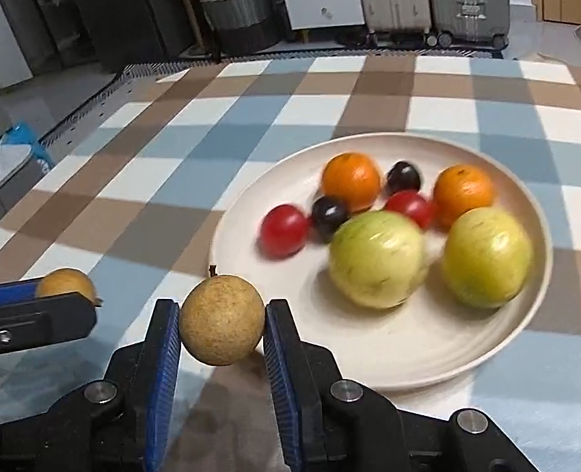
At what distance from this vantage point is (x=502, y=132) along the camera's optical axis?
14.60 inches

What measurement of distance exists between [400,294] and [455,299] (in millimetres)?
47

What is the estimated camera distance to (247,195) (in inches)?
12.45

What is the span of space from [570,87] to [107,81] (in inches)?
114.17

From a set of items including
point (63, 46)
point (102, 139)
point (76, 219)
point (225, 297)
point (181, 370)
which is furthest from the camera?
point (63, 46)

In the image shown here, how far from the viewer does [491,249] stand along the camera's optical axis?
207mm

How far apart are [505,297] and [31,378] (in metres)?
0.312

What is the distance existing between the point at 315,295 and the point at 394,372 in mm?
76

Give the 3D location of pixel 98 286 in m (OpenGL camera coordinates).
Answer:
(-0.152, -0.043, -0.311)

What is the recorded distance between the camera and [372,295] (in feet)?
0.741

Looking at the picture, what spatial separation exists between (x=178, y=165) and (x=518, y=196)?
32.7 cm

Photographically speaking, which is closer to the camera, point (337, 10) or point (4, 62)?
point (337, 10)

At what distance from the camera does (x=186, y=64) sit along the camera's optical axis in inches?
99.04

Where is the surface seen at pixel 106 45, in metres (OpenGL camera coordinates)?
(-1.367, 1.457, -2.731)

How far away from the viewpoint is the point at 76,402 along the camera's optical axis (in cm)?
7.9

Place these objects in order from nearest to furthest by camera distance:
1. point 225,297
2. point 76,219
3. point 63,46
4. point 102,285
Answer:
point 225,297, point 102,285, point 76,219, point 63,46

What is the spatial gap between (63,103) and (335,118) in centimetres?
275.9

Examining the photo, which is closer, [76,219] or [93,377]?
[93,377]

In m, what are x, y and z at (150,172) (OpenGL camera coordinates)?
(-0.148, 0.067, -0.425)

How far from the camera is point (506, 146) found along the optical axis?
1.161 feet

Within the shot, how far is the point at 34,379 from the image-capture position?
0.813 feet

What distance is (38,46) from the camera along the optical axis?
10.332 ft
